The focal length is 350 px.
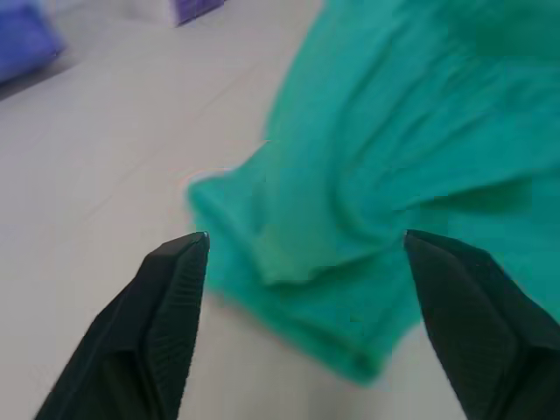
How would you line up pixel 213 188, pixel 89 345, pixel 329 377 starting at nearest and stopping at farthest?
pixel 89 345 → pixel 329 377 → pixel 213 188

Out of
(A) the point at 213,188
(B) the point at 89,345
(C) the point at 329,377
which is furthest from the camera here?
(A) the point at 213,188

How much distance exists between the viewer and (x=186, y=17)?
47.9 centimetres

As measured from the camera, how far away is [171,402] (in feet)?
0.221

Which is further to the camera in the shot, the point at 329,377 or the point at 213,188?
the point at 213,188

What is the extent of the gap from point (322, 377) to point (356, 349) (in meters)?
0.020

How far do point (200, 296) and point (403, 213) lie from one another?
0.415 ft

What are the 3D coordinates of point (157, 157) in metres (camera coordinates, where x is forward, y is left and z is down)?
(0.267, 0.095, -0.041)

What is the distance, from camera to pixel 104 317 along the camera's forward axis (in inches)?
2.51

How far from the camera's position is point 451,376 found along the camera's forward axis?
7.5cm

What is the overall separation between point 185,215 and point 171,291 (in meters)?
0.146

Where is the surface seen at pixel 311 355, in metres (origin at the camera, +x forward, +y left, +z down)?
(0.155, -0.014, 0.065)

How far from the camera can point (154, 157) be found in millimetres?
269

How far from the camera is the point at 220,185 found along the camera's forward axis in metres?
0.211

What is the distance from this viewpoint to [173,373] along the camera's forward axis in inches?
2.70

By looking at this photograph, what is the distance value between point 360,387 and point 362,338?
0.021m

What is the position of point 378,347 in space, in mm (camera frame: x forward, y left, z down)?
(155, -44, 62)

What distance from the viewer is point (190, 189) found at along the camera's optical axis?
21.8 cm

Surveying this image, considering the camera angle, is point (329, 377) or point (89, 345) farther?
point (329, 377)

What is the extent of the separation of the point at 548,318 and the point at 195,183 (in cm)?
19.1

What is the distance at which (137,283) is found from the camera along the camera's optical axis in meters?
0.069

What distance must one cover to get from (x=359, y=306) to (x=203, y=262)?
96mm
